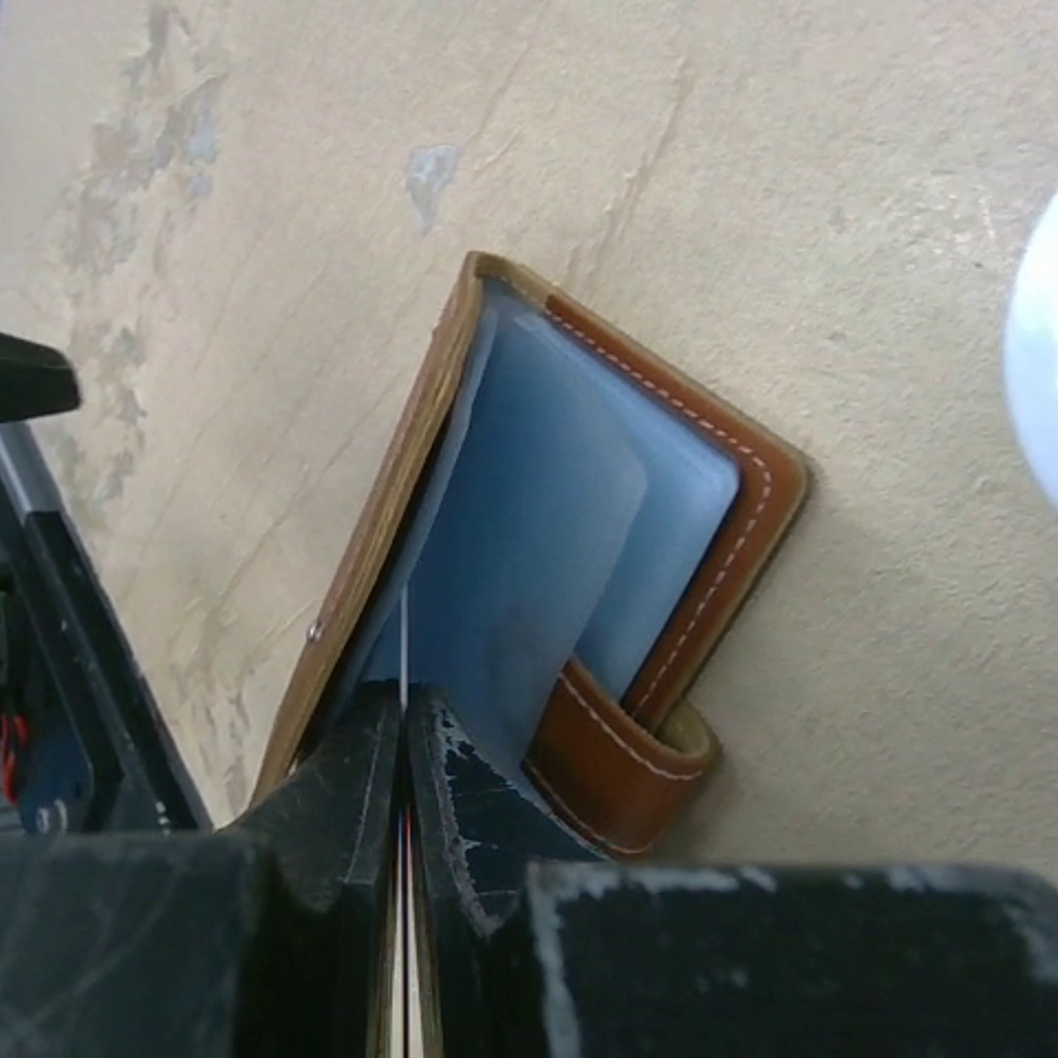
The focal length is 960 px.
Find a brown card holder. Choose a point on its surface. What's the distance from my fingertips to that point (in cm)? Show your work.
Where the fingertips would meet: pixel (406, 712), depth: about 14.8 cm
Brown card holder: pixel (547, 417), depth: about 15.6 cm
Ahead = object depth - fingertip depth = 15.6 - 14.8 = 0.8 cm
Right of the fingertips: about 2.3 cm
Down from the fingertips: about -4.6 cm
Distance = sqrt(ahead^2 + right^2 + down^2) = sqrt(0.8^2 + 2.3^2 + (-4.6)^2) = 5.2 cm
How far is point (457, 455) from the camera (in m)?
0.167
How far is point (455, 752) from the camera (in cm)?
10.8
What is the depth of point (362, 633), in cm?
15.2
